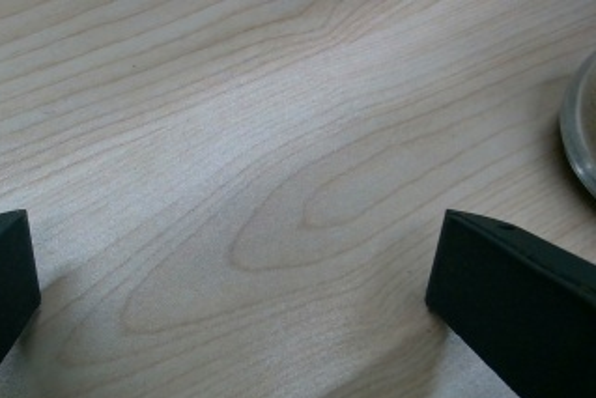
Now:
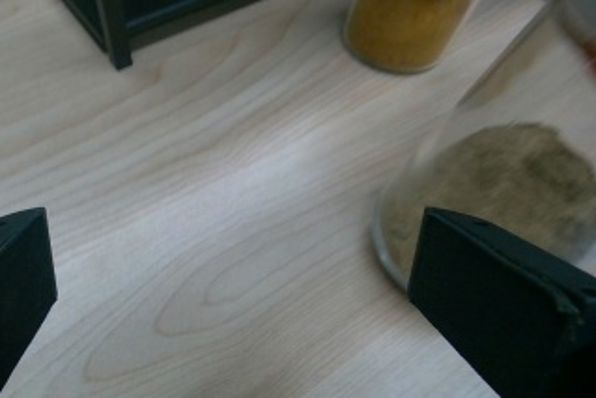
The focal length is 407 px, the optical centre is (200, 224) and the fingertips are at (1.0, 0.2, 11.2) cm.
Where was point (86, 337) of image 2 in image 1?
[123, 268]
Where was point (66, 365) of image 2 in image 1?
[92, 308]
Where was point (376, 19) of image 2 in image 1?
out of view
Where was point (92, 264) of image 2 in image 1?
[131, 163]
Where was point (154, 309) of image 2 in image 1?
[226, 231]
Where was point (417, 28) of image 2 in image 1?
out of view
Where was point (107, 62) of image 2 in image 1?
out of view
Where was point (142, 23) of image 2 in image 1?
out of view
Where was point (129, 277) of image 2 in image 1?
[188, 184]
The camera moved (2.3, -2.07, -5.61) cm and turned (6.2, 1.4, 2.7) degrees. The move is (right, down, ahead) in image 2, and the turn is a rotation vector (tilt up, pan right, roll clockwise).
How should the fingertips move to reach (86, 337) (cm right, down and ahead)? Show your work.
In image 1: (123, 268)
Lens distortion: small
Without the rotation = (123, 268) rotated by (-6.2, -1.4, -2.7) degrees = (114, 318)
Shift in x = 114 - 86 = 28 px
Pixels from centre = 114 - 200 = -86 px
Depth = (focal length * move right - pixels from centre * move ahead) / shift = (407 * 2.3 - (-86) * (-5.61)) / 28 = (936.1 - 482.46) / 28 = 453.64 / 28 = 16.2 cm
Right of the camera = (x - centre x) * depth / focal length = (86 - 200) * 16.2 / 407 = -4.5 cm
Down from the camera = (y - centre y) * depth / focal length = (337 - 224) * 16.2 / 407 = 4.5 cm
Offset = (right, down, depth) - fingertips = (-4.5, 4.5, 16.2) - (1.0, 0.2, 11.2) = (-5.5, 4.3, 5.0) cm
Is that point where the fingertips would close? no
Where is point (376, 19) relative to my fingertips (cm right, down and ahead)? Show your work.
In image 1: out of view, so can't triangulate
Depth: about 22.2 cm
Right of the camera: about 9.7 cm
Down from the camera: about -11.3 cm
Offset = (right, down, depth) - fingertips = (9.7, -11.3, 22.2) - (1.0, 0.2, 11.2) = (8.7, -11.5, 11.0) cm
Is that point where the fingertips would close? no
